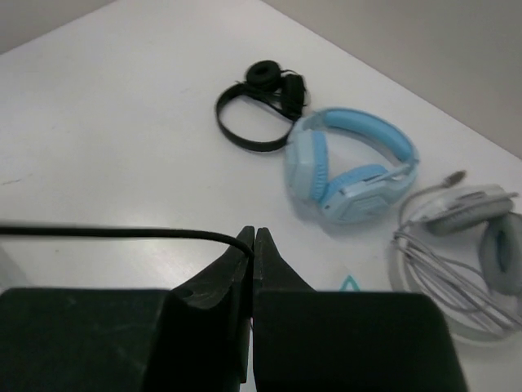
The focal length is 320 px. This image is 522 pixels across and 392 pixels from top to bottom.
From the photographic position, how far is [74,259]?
16.92 inches

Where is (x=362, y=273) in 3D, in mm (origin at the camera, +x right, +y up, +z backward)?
(135, -114, -457)

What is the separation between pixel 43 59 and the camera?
594 mm

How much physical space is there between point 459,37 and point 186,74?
0.48m

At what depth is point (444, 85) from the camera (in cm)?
59.6

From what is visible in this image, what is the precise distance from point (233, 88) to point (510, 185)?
0.52m

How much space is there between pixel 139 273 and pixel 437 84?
0.61 meters

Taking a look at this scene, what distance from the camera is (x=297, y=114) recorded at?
0.55m

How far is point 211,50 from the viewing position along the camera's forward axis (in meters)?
0.65

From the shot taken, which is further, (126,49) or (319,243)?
(126,49)

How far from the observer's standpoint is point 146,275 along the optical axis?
42.8cm

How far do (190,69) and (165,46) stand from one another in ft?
0.27

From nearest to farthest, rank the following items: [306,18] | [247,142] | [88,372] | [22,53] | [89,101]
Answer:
[88,372], [247,142], [89,101], [22,53], [306,18]

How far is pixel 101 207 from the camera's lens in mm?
468

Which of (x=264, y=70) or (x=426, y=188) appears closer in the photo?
(x=426, y=188)

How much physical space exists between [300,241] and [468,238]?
0.27 metres

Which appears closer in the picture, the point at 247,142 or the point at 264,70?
the point at 247,142

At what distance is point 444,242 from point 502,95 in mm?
281

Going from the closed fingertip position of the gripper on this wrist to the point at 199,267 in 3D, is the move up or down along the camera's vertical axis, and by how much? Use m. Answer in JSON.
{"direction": "down", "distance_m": 0.082}

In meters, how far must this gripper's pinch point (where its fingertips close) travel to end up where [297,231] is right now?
0.34

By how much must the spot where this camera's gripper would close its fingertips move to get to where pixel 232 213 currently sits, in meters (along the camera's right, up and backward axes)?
(-0.048, -0.011, -0.334)

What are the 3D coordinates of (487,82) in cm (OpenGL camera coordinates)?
(37.7, 19.2, -54.5)

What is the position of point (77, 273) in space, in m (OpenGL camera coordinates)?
(-0.254, -0.106, -0.422)

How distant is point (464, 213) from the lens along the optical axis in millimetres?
425

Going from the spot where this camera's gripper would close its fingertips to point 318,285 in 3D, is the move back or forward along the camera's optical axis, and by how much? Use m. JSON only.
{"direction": "forward", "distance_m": 0.294}

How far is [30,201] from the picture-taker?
0.46m

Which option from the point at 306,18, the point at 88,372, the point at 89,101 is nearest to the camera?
the point at 88,372
